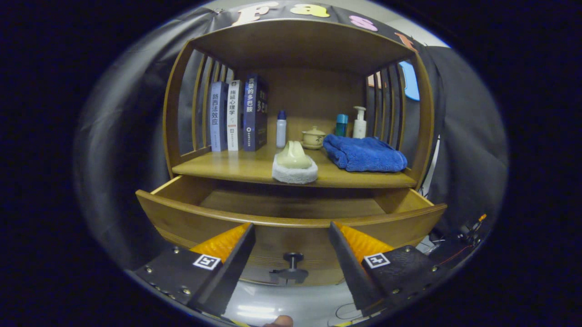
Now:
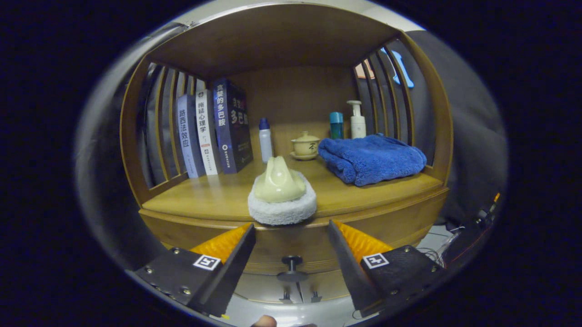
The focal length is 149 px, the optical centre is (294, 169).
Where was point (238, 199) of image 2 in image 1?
[256, 168]
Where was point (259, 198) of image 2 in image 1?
[281, 164]
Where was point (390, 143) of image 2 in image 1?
[381, 145]
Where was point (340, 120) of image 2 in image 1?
[345, 121]
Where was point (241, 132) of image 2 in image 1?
[261, 119]
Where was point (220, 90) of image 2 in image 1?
[251, 82]
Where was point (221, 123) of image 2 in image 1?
[248, 110]
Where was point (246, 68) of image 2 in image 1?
[274, 64]
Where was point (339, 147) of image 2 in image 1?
[339, 142]
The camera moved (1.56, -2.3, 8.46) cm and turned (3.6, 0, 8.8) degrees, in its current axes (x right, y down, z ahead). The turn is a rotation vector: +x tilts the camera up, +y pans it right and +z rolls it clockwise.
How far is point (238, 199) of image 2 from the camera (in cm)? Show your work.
Match in image 1: (256, 168)
Lens distortion: too large to triangulate
Estimated depth ≈ 19.2 cm
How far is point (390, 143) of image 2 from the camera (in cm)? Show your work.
Match in image 1: (381, 145)
Lens distortion: too large to triangulate
Estimated depth ≈ 25.8 cm
